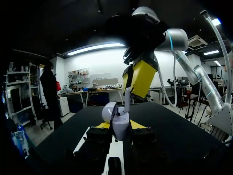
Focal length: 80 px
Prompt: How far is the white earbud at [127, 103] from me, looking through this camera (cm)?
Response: Approximately 9.6 cm

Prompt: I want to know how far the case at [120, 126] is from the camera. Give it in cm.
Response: Approximately 9.3 cm

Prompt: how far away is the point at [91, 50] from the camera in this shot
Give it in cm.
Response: Approximately 291.8 cm

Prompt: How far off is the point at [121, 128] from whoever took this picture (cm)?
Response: Approximately 9.3 cm

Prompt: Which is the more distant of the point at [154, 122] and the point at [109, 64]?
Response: The point at [109, 64]

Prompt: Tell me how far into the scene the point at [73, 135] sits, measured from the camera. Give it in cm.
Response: Approximately 24.9 cm

